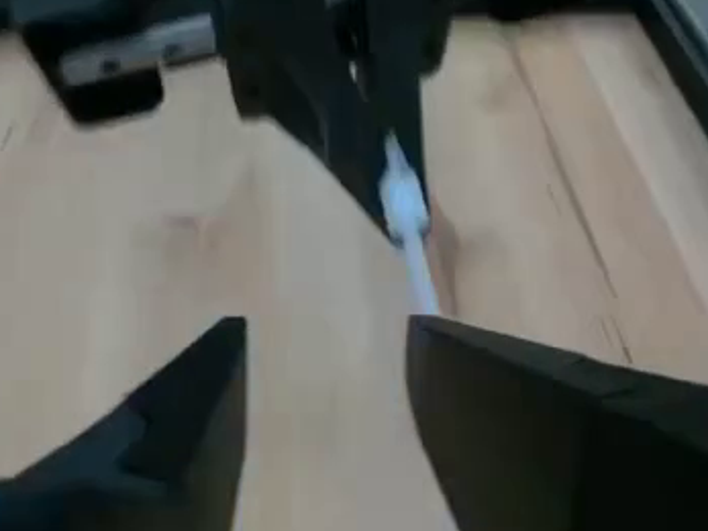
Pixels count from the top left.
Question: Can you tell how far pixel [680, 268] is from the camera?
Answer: Around 37.9 cm

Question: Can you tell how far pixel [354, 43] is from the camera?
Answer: Around 20.9 cm

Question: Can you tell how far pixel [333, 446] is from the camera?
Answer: Around 30.4 cm

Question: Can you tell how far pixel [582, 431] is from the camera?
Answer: Around 6.7 cm

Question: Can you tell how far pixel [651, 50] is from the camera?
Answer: Around 48.0 cm

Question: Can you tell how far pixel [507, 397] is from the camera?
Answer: Around 7.9 cm

